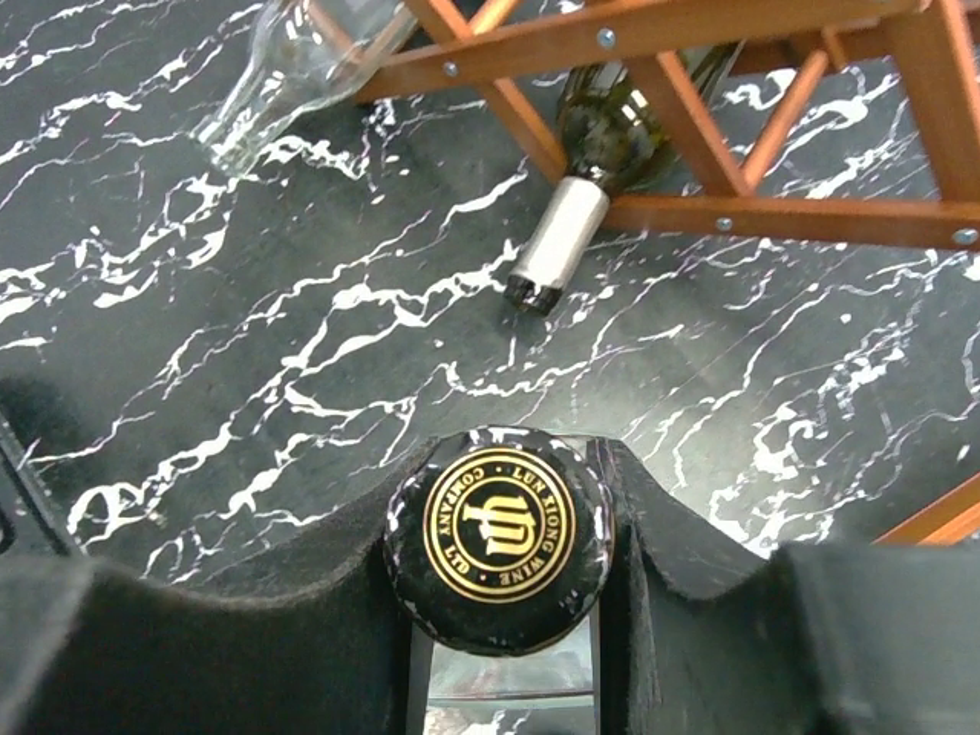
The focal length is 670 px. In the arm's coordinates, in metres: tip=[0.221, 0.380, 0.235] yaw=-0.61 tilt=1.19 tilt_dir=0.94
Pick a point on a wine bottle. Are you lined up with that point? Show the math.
Wine bottle: pixel (501, 539)
Spot straight below the gripper: (517, 533)
Offset right in the image ≈ -0.003 m
Offset up in the image ≈ -0.023 m
Image right, in the arm's axes = (cos(yaw), sin(yaw)) = (cos(-0.61), sin(-0.61)) = (0.820, -0.573)
Image up, in the arm's axes = (-sin(yaw), cos(yaw)) = (0.573, 0.820)
Move = offset right × image right + offset up × image up = -0.003 × (0.820, -0.573) + (-0.023) × (0.573, 0.820) = (-0.016, -0.017) m
Target = tip + move = (0.221, 0.380) + (-0.016, -0.017) = (0.205, 0.363) m
Length of the move = √((-0.016)² + (-0.017)²) = 0.023 m
Lined up (within 0.02 m)? 0.023 ≥ 0.02, so no
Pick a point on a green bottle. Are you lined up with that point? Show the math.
Green bottle: pixel (558, 239)
Spot straight below the gripper: (517, 533)
Offset right in the image ≈ 0.018 m
Offset up in the image ≈ 0.138 m
Image right, in the arm's axes = (cos(yaw), sin(yaw)) = (cos(-0.61), sin(-0.61)) = (0.820, -0.573)
Image up, in the arm's axes = (-sin(yaw), cos(yaw)) = (0.573, 0.820)
Move = offset right × image right + offset up × image up = 0.018 × (0.820, -0.573) + 0.138 × (0.573, 0.820) = (0.094, 0.103) m
Target = tip + move = (0.221, 0.380) + (0.094, 0.103) = (0.315, 0.483) m
Length of the move = √(0.094² + 0.103²) = 0.139 m
Lined up (within 0.02 m)? 0.139 ≥ 0.02, so no
